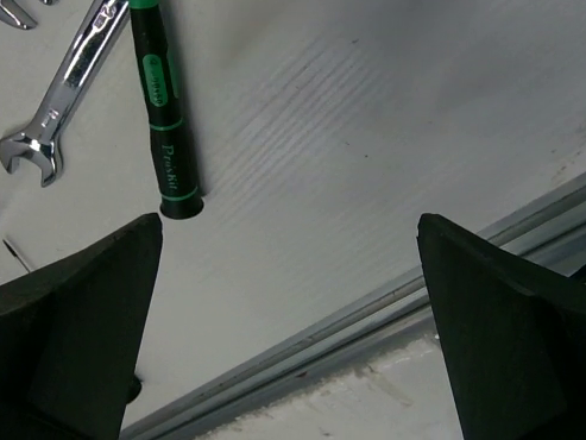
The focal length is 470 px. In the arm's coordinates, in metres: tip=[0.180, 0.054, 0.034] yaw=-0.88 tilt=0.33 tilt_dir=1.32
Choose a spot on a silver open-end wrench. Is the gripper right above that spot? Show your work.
Silver open-end wrench: at (32, 143)
Spot straight below the gripper: (312, 146)
Offset right in the picture ≈ -0.128 m
Offset up in the picture ≈ -0.009 m
Picture right, in the arm's axes = (cos(yaw), sin(yaw)) = (cos(-0.88), sin(-0.88)) = (0.637, -0.771)
Picture up, in the arm's axes = (-sin(yaw), cos(yaw)) = (0.771, 0.637)
Move = offset right × picture right + offset up × picture up = -0.128 × (0.637, -0.771) + (-0.009) × (0.771, 0.637) = (-0.088, 0.093) m
Goal = tip + move = (0.180, 0.054) + (-0.088, 0.093) = (0.092, 0.147) m
Length of the move = √((-0.088)² + 0.093²) = 0.128 m
Lined up (within 0.02 m)? 0.128 ≥ 0.02, so no
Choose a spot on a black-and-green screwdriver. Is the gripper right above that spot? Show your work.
Black-and-green screwdriver: at (175, 173)
Spot straight below the gripper: (312, 146)
Offset right in the picture ≈ -0.055 m
Offset up in the picture ≈ -0.010 m
Picture right, in the arm's axes = (cos(yaw), sin(yaw)) = (cos(-0.88), sin(-0.88)) = (0.637, -0.771)
Picture up, in the arm's axes = (-sin(yaw), cos(yaw)) = (0.771, 0.637)
Move = offset right × picture right + offset up × picture up = -0.055 × (0.637, -0.771) + (-0.010) × (0.771, 0.637) = (-0.043, 0.036) m
Goal = tip + move = (0.180, 0.054) + (-0.043, 0.036) = (0.137, 0.090) m
Length of the move = √((-0.043)² + 0.036²) = 0.056 m
Lined up (within 0.02 m)? 0.056 ≥ 0.02, so no
